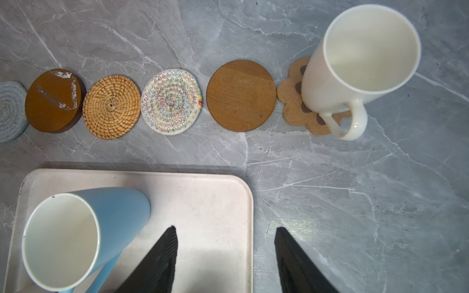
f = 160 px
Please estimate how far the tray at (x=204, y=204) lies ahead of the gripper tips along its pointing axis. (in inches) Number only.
4.8
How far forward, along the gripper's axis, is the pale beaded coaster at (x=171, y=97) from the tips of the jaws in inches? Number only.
8.5
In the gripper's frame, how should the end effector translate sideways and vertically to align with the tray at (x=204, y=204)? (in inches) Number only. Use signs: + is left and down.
1.4, 4.1
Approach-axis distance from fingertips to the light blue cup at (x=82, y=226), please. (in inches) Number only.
3.1
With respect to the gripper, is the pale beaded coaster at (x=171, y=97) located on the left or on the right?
left
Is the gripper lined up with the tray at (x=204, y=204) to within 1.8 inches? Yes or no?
No
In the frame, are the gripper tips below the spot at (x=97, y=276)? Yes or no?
No
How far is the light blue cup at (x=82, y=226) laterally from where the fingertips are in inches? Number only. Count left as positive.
7.1
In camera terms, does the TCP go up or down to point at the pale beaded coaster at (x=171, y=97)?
up
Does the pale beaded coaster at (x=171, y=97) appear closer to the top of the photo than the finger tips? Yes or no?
Yes
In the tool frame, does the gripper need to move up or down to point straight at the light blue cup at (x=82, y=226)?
down
